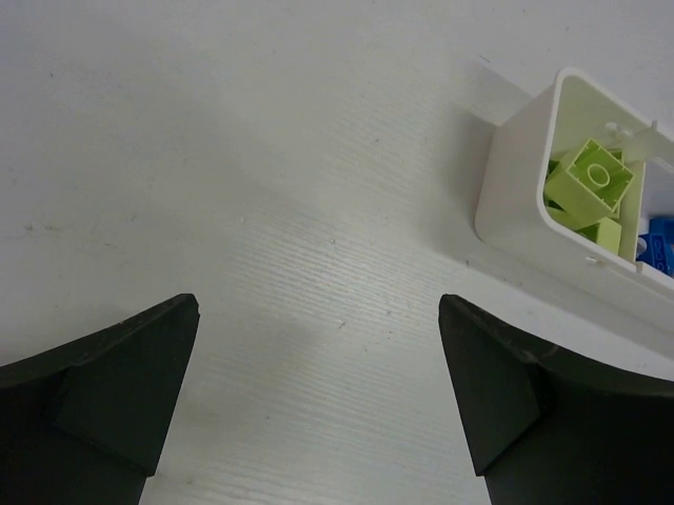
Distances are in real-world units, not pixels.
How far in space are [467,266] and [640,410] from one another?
204 mm

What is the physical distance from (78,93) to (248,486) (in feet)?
0.65

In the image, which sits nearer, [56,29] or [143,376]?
[143,376]

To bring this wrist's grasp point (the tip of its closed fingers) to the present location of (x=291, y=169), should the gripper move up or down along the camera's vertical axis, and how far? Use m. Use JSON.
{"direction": "up", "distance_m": 0.064}

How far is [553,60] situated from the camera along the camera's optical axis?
1.027 feet

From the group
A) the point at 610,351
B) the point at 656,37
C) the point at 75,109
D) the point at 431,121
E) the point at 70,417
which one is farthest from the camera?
the point at 656,37

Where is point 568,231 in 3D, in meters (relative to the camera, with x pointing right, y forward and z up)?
(0.115, 0.206, 0.013)

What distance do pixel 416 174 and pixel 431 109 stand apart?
1.84 inches

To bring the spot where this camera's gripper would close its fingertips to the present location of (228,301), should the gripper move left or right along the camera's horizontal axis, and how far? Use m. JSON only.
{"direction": "left", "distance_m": 0.048}

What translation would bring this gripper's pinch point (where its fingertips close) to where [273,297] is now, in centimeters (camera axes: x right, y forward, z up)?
(-2.7, 5.7, -0.3)

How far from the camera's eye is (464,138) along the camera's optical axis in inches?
10.57

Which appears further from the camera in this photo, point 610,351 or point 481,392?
point 610,351

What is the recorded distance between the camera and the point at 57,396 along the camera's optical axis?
0.247ft

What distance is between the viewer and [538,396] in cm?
8.1

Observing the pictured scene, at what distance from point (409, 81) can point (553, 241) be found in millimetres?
130

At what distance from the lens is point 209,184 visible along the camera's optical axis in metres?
0.20

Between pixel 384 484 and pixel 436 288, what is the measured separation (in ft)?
0.36

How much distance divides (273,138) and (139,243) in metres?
0.09

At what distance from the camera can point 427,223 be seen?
9.75 inches

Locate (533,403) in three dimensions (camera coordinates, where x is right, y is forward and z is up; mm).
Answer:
(39, 83, -29)

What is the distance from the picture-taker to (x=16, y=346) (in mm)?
165

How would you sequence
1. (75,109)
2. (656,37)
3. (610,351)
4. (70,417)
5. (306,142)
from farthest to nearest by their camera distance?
1. (656,37)
2. (610,351)
3. (306,142)
4. (75,109)
5. (70,417)

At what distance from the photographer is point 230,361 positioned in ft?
0.64

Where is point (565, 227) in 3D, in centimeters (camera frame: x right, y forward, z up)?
(12.5, 22.7, 1.7)

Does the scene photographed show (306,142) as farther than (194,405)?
Yes

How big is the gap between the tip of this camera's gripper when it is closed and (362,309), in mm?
78

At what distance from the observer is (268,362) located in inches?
7.92
